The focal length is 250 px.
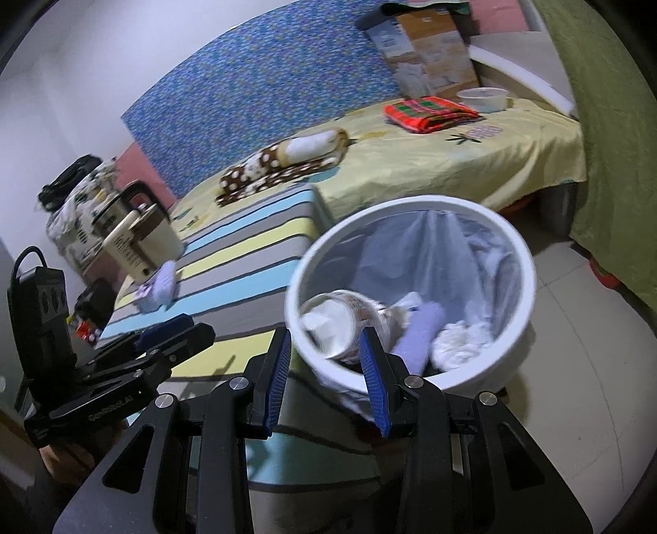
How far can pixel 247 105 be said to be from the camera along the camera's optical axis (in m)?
1.184

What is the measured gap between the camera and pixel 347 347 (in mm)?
178

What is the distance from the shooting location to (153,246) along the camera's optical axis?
465mm

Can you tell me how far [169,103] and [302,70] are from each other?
0.844 meters

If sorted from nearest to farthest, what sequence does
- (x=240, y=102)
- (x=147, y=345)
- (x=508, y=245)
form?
(x=147, y=345) → (x=508, y=245) → (x=240, y=102)

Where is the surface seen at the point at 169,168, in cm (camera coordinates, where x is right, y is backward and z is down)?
(-102.4, -137.3, -70.2)

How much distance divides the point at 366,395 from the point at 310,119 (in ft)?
4.859

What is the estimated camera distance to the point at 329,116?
126.6cm

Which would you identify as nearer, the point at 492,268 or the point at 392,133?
the point at 492,268

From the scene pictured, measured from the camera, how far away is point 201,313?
0.316m

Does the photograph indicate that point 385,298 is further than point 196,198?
No

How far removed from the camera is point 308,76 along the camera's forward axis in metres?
1.094

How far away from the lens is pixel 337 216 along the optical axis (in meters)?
0.598

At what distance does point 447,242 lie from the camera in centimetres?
28.2

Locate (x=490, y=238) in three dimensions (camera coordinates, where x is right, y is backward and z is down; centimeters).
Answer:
(18.3, -22.6, -3.6)

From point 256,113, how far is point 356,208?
3.616ft

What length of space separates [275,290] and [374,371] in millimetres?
210

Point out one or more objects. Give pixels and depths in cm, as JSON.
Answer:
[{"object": "paper cup", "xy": [338, 321], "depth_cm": 18.7}, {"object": "lilac cloth", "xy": [418, 328], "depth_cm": 20.9}]
